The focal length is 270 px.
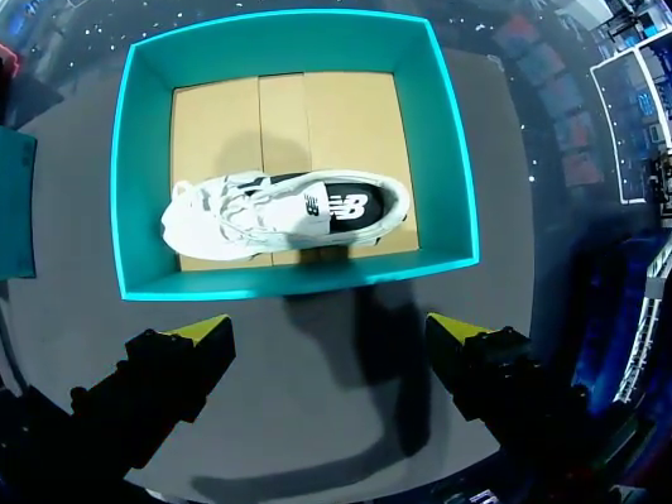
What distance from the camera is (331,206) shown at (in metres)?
0.315

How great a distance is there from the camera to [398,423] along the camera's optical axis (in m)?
0.416

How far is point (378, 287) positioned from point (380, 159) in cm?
18.4

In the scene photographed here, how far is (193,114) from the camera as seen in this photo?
1.047 ft

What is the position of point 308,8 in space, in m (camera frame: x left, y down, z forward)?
(0.045, -0.426, 0.325)

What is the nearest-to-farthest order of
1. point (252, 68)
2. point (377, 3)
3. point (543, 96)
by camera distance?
1. point (252, 68)
2. point (377, 3)
3. point (543, 96)

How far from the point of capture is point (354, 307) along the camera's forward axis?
0.382 m

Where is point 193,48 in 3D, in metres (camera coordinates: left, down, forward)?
(0.176, -0.246, 0.224)

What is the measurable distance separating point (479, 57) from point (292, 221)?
1.673ft

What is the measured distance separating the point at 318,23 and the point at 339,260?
0.301m

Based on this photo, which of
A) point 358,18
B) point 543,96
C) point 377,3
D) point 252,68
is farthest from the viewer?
point 543,96

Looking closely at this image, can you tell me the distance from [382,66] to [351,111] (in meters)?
0.092

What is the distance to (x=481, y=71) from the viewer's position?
1.263 feet

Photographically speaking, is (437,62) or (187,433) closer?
(437,62)

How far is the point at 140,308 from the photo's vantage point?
33.8cm

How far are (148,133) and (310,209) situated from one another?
0.237 meters

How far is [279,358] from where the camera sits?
1.228 ft

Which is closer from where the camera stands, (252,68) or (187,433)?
(252,68)

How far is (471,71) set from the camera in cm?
38.2

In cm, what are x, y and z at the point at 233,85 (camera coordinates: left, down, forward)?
(15.4, -24.6, 32.2)

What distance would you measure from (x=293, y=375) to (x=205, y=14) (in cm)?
64.7

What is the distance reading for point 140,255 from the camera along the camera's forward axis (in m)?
0.243

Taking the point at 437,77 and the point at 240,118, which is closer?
the point at 437,77
